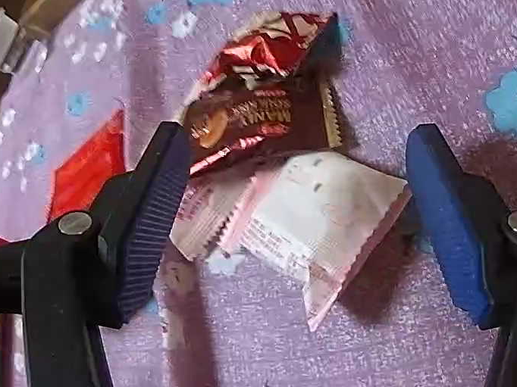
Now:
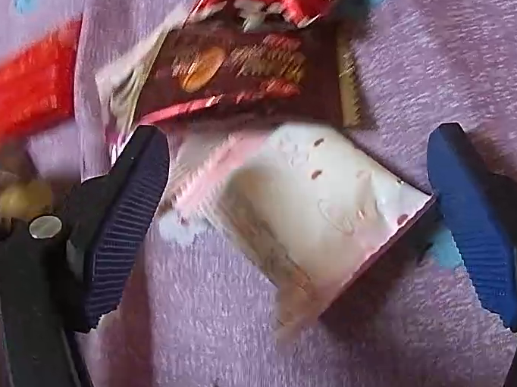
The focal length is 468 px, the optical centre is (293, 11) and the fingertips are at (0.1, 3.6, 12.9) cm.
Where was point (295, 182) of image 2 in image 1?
[303, 197]
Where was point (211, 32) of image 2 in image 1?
[220, 98]
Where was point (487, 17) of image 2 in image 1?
[433, 30]
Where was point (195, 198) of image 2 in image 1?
[234, 235]
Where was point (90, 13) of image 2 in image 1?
[129, 102]
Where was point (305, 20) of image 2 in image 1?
[286, 70]
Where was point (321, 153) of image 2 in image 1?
[320, 170]
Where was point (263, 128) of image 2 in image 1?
[275, 165]
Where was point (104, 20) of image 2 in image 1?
[141, 106]
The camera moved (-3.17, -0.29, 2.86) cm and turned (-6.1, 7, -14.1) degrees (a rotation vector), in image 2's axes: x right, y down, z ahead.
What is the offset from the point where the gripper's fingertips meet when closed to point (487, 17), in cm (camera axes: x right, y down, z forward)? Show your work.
In image 1: (433, 30)
Lens distortion: significant, but it mostly cancels in the depth
Without the rotation = (433, 30) rotated by (6.1, -7, 14.1) degrees = (370, 6)
Disparity in x = 370 - 487 = -117 px
Pixels from centre = 370 - 293 = 77 px
Depth = (focal length · move right - pixels from centre · move ahead) / disparity = (468 · (-3.17) - 77 · 2.86) / (-117) = (-1483.56 - 220.22) / (-117) = -1703.78 / (-117) = 14.6 cm
Right of the camera ≈ 6.4 cm
Down from the camera ≈ 0.2 cm
Offset = (right, down, depth) - fingertips = (6.4, 0.2, 14.6) - (0.1, 3.6, 12.9) = (6.3, -3.4, 1.7) cm
Between the fingers? no
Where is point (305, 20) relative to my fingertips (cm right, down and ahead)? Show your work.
In image 1: (286, 70)
Lens distortion: small
Without the rotation = (286, 70) rotated by (6.1, -7, 14.1) degrees = (221, 10)
Disparity in x = 221 - 305 = -84 px
Pixels from centre = 221 - 293 = -72 px
Depth = (focal length · move right - pixels from centre · move ahead) / disparity = (468 · (-3.17) - (-72) · 2.86) / (-84) = (-1483.56 - (-205.92)) / (-84) = -1277.64 / (-84) = 15.2 cm
Right of the camera = (x - centre x) · depth / focal length = (305 - 293) · 15.2 / 468 = 0.4 cm
Down from the camera = (y - centre y) · depth / focal length = (20 - 11) · 15.2 / 468 = 0.3 cm
Offset = (right, down, depth) - fingertips = (0.4, 0.3, 15.2) - (0.1, 3.6, 12.9) = (0.3, -3.3, 2.3) cm
Between the fingers? no
